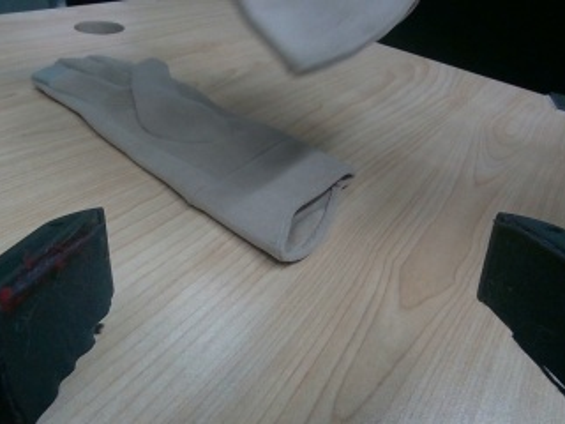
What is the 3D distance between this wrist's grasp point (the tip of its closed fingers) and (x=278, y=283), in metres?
0.055

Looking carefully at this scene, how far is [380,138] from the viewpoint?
28.5 cm

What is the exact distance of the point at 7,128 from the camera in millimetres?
224

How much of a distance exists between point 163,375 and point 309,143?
7.05 inches

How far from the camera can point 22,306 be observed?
57 mm

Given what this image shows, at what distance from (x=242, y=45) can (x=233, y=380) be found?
0.364 m

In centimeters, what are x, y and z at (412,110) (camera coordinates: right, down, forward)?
(11.0, -8.7, 33.4)

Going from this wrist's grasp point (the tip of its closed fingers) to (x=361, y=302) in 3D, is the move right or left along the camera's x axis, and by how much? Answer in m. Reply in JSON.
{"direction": "right", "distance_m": 0.030}

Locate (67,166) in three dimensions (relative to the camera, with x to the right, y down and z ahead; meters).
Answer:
(-0.118, -0.025, 0.204)

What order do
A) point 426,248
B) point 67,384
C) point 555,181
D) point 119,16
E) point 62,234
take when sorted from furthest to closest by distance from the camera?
point 119,16 > point 555,181 > point 426,248 > point 67,384 > point 62,234

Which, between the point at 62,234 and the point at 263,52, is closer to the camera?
the point at 62,234

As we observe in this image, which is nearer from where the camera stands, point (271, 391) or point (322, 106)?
point (271, 391)

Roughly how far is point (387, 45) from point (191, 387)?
0.516 m

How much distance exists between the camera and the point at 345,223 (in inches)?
7.94

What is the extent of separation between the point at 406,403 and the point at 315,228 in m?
0.088

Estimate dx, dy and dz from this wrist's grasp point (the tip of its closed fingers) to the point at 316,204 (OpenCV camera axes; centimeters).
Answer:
(1.6, -1.2, 9.7)

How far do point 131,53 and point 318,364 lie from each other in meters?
0.328

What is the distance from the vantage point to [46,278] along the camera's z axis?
2.46 inches

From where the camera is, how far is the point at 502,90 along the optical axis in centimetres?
40.5

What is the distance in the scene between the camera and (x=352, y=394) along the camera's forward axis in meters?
0.130

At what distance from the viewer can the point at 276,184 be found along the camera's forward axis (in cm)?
21.6

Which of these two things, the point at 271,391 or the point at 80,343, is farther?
the point at 271,391

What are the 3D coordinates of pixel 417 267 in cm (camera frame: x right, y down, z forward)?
(6.3, 2.6, 18.4)

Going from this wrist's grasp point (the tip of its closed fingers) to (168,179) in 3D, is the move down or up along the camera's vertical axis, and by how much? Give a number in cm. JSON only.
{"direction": "up", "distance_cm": 2.5}

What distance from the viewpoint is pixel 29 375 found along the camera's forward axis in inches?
2.32

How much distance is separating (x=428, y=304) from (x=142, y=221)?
0.441 ft

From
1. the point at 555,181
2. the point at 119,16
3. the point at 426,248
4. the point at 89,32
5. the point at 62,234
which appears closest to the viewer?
the point at 62,234
